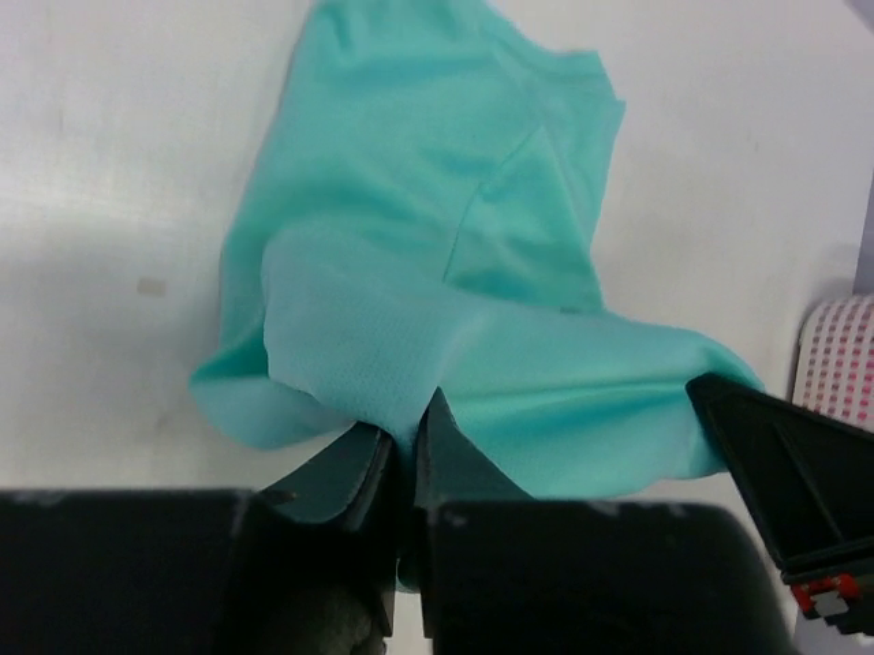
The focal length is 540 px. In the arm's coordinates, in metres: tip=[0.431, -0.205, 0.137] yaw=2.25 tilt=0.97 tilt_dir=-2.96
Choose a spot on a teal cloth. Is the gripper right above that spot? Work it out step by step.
Teal cloth: at (404, 259)
Where the gripper would land: (281, 353)
Offset right in the picture ≈ 0.057 m
Offset up in the picture ≈ 0.043 m
Picture right, in the arm's axes = (cos(yaw), sin(yaw)) = (cos(2.25), sin(2.25)) = (-0.628, 0.778)
Picture up, in the arm's axes = (-sin(yaw), cos(yaw)) = (-0.778, -0.628)
Move = offset right × picture right + offset up × picture up = 0.057 × (-0.628, 0.778) + 0.043 × (-0.778, -0.628) = (-0.069, 0.017) m
New position = tip + move = (0.431, -0.205) + (-0.069, 0.017) = (0.362, -0.188) m
Length of the move = √((-0.069)² + 0.017²) = 0.071 m
Lined up (within 0.02 m)? 0.071 ≥ 0.02, so no
